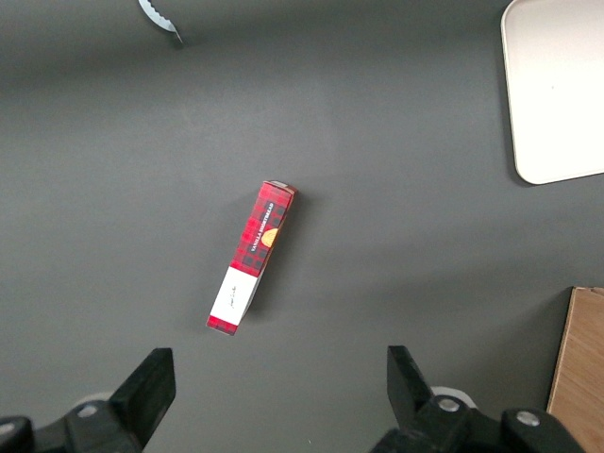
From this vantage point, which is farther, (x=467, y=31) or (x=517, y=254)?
(x=517, y=254)

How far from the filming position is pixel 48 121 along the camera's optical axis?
1.768 feet

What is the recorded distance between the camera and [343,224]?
1.811 ft

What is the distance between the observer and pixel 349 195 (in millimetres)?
545

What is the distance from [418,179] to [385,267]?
141 millimetres

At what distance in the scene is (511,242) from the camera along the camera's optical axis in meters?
0.551

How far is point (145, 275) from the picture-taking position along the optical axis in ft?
1.878

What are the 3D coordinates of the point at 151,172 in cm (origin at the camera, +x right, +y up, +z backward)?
(-23.0, 8.9, -54.7)

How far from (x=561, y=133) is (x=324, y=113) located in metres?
0.343

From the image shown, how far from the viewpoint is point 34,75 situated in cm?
52.7

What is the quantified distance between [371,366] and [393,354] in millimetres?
500

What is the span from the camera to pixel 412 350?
620 mm

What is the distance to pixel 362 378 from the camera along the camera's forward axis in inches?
23.44

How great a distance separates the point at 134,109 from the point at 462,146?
0.482 metres

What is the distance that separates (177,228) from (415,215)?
361 mm

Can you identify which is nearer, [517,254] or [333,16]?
[333,16]

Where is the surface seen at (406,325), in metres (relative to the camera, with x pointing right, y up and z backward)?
(0.161, -0.148, -0.577)

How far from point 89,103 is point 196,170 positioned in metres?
0.183

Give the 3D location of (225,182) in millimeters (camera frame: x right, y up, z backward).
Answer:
(-119, 73, -547)

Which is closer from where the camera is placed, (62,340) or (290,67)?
(290,67)

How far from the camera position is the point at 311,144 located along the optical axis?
536 millimetres
